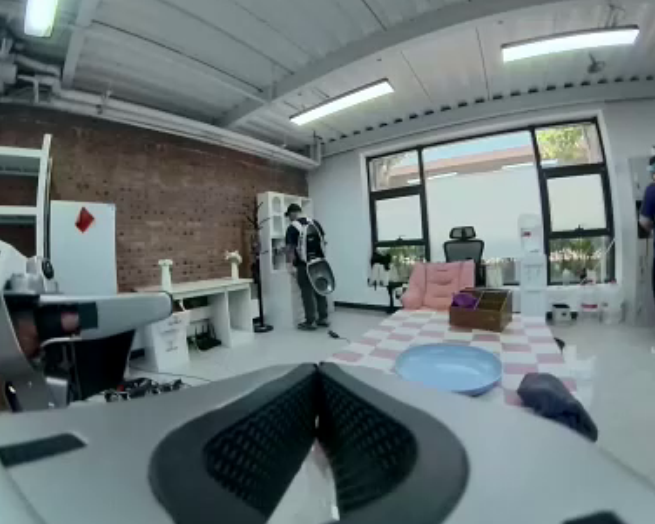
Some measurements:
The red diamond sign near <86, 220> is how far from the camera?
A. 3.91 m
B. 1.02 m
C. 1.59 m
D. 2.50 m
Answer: C
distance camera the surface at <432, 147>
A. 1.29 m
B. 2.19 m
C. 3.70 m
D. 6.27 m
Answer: C
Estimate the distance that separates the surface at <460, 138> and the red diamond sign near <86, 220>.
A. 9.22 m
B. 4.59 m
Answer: B
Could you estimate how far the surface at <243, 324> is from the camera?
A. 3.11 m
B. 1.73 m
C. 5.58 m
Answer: A
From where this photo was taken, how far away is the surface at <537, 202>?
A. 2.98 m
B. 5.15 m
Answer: A
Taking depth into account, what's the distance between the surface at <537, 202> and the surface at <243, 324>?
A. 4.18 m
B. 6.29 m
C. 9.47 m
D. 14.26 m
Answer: A
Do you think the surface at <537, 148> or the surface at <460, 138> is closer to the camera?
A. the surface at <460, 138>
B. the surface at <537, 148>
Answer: B
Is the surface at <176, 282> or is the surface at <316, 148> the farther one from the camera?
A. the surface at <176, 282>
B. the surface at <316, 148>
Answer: B
